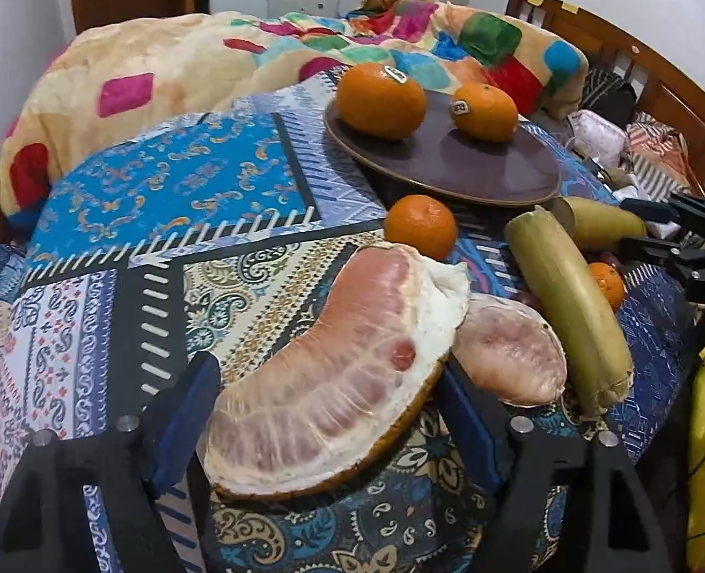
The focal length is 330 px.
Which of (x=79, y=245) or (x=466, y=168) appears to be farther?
(x=466, y=168)

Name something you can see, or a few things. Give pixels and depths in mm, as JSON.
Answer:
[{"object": "patterned blue patchwork cloth", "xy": [196, 182], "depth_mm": 190}, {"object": "colourful checked blanket", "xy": [218, 59], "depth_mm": 388}, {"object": "smaller pale pink pomelo segment", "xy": [512, 354], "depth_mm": 122}, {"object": "dark purple round plate", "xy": [458, 161], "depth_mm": 230}]

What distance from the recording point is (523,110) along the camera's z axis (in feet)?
1.782

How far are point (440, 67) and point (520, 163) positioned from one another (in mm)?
425

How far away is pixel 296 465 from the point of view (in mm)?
83

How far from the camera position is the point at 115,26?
1.292 feet

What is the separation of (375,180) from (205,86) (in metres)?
0.344

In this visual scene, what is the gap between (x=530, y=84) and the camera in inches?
20.08

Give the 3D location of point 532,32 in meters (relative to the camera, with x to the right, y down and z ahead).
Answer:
(0.412, -0.540, 0.478)

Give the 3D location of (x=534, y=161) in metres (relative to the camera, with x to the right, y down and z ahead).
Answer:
(0.156, -0.102, 0.235)

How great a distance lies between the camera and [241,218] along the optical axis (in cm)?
17.5

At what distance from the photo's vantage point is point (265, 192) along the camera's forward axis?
0.191m

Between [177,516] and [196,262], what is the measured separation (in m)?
0.120

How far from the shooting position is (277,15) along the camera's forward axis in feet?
3.852

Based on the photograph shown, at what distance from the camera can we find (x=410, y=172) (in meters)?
0.204

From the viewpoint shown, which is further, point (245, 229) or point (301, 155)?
point (301, 155)

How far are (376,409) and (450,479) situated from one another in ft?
0.165
